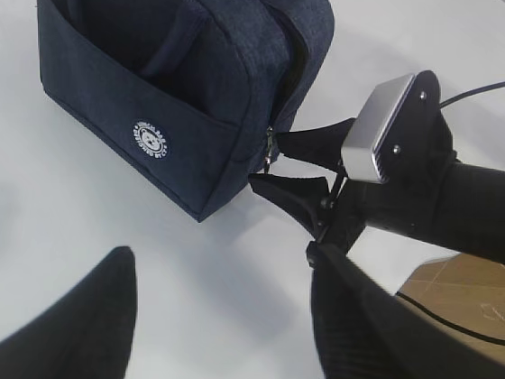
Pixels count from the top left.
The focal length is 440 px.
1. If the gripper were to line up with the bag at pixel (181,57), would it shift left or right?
left
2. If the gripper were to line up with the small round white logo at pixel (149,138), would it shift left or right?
left
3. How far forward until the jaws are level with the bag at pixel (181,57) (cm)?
19.1
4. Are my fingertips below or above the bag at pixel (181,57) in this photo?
below
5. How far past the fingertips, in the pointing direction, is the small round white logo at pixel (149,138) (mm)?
240
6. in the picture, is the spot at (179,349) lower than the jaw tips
yes
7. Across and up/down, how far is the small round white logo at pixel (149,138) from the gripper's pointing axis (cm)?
5.9 to the left / 4.0 down
